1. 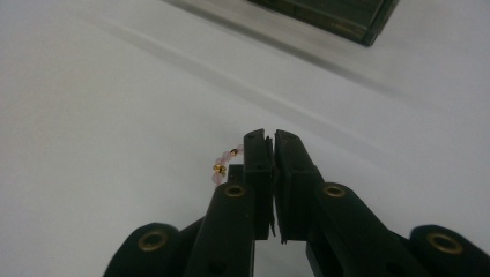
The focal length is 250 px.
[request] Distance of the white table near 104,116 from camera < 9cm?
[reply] No
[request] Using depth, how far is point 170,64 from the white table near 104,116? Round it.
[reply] 7cm
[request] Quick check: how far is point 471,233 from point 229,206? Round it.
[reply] 18cm
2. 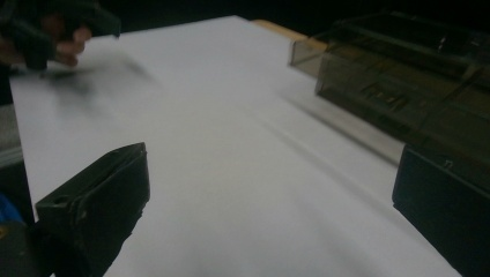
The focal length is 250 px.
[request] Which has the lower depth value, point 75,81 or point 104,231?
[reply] Point 104,231
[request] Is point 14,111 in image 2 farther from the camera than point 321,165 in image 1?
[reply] Yes
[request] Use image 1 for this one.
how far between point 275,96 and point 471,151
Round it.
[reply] 15cm
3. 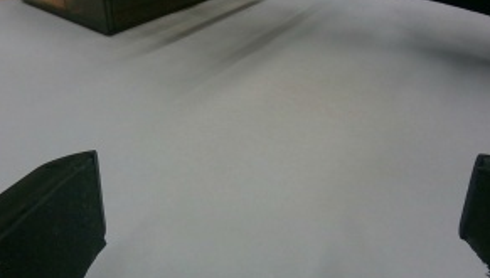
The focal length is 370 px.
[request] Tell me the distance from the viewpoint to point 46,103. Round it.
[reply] 25cm
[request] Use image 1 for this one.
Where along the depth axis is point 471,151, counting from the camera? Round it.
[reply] 18cm
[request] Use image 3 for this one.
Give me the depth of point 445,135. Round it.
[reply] 27cm
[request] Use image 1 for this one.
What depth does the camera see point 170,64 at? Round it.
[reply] 22cm
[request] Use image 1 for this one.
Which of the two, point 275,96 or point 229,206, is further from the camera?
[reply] Point 275,96
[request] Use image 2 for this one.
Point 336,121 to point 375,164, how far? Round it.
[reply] 8cm
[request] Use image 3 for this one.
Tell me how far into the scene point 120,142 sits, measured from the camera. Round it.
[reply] 23cm
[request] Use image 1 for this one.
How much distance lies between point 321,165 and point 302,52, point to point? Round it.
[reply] 11cm
